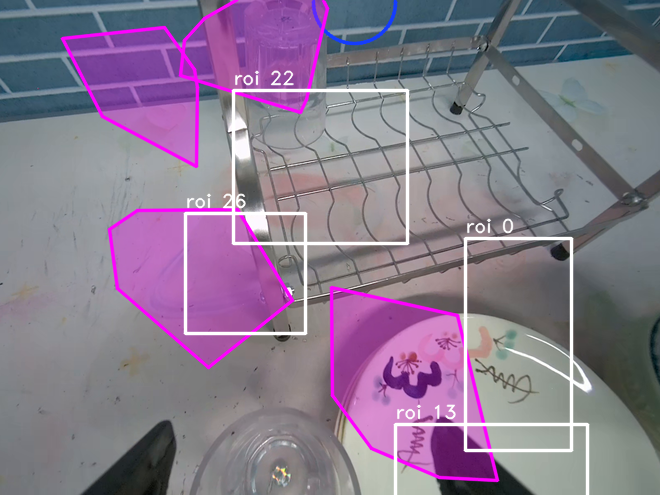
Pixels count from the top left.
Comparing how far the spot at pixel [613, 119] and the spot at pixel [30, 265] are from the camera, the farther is the spot at pixel [613, 119].
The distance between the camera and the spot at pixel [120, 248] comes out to 273 millimetres.
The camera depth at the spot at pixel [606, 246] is 343 millimetres.
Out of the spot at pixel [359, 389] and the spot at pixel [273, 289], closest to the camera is the spot at pixel [273, 289].
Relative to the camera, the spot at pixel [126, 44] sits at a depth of 354 millimetres.
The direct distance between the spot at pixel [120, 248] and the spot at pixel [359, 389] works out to 272 millimetres.
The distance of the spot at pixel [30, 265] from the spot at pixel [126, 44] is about 282 millimetres.
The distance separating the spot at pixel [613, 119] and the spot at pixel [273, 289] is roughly 559 millimetres.
